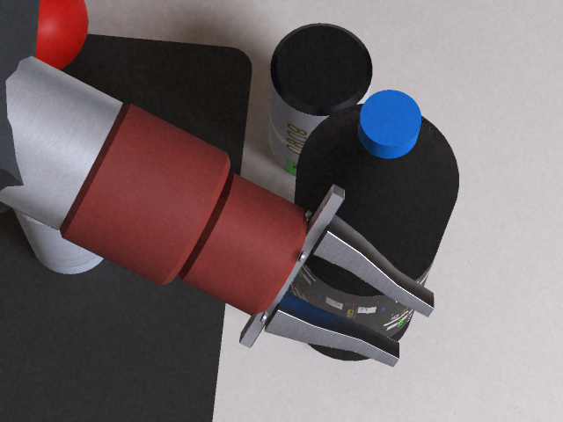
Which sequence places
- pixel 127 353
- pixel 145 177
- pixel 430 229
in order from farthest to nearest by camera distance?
1. pixel 127 353
2. pixel 430 229
3. pixel 145 177

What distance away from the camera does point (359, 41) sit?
2.974ft

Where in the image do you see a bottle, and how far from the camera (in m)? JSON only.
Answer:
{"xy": [378, 203], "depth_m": 0.715}

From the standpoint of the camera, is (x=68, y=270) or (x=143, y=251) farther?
(x=68, y=270)

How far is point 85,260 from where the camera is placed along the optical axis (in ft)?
3.137

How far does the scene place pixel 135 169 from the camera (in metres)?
0.559

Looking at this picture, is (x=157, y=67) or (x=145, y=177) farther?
(x=157, y=67)

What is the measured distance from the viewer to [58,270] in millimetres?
969

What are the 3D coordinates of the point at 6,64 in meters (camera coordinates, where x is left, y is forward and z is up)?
(0.109, 0.557, 0.058)

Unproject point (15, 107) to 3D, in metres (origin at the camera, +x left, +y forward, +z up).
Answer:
(0.105, 0.554, 0.041)

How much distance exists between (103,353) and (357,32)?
30.4cm

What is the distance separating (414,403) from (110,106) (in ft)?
1.455

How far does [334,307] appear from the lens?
33.31 inches

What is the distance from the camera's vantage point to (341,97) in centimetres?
89.1

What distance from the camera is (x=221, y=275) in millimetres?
578

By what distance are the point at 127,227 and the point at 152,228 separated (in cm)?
1.0

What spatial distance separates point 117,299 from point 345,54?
23.4 centimetres

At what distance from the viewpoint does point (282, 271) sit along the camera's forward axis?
1.887 ft
